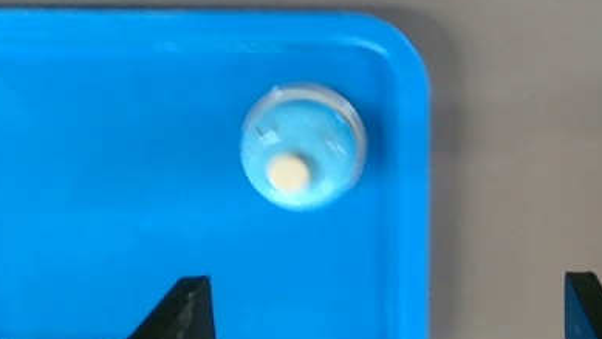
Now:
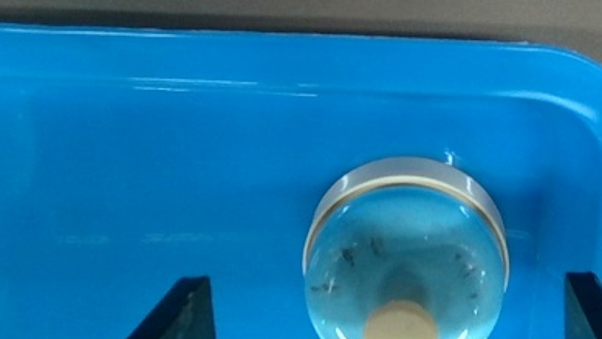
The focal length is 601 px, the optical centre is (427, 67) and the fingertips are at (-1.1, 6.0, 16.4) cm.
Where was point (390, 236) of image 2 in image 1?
[285, 124]
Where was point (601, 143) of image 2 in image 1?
[394, 72]
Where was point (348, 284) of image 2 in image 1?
[262, 149]
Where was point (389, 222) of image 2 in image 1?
[285, 116]
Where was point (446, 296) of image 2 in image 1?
[315, 155]
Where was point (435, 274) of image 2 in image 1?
[309, 143]
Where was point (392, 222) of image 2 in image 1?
[287, 116]
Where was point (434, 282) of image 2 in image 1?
[308, 147]
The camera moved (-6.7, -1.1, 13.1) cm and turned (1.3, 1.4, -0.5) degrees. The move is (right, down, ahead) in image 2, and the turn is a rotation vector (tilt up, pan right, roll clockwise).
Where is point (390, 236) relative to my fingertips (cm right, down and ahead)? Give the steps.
In image 1: (285, 124)
Lens distortion: small
With the camera's turn undone = (285, 124) rotated by (-1.3, -1.4, 0.5) degrees = (268, 137)
Shift in x = 268 − 390 = -122 px
Pixels from centre = 268 − 427 = -159 px
Depth = (focal length × move right − pixels from centre × move ahead) ÷ shift = (601 × (-6.7) − (-159) × 13.1) ÷ (-122) = (-4026.7 − (-2082.9)) ÷ (-122) = -1943.8 ÷ (-122) = 15.9 cm
Right of the camera = (x − centre x) × depth ÷ focal length = (390 − 427) × 15.9 ÷ 601 = -1.0 cm
Down from the camera = (y − centre y) × depth ÷ focal length = (236 − 67) × 15.9 ÷ 601 = 4.5 cm
Offset = (right, down, depth) − fingertips = (-1.0, 4.5, 15.9) − (-1.1, 6.0, 16.4) = (0.1, -1.5, -0.5) cm
Between the fingers? maybe
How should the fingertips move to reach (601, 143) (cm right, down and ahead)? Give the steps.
In image 1: (394, 72)
Lens distortion: small
With the camera's turn undone = (394, 72) rotated by (-1.3, -1.4, 0.5) degrees = (379, 85)
Shift in x = 379 − 601 = -222 px
Pixels from centre = 379 − 427 = -48 px
Depth = (focal length × move right − pixels from centre × move ahead) ÷ shift = (601 × (-6.7) − (-48) × 13.1) ÷ (-222) = (-4026.7 − (-628.8)) ÷ (-222) = -3397.9 ÷ (-222) = 15.3 cm
Right of the camera = (x − centre x) × depth ÷ focal length = (601 − 427) × 15.3 ÷ 601 = 4.4 cm
Down from the camera = (y − centre y) × depth ÷ focal length = (143 − 67) × 15.3 ÷ 601 = 1.9 cm
Offset = (right, down, depth) − fingertips = (4.4, 1.9, 15.3) − (-1.1, 6.0, 16.4) = (5.5, -4.1, -1.1) cm
Between the fingers? no
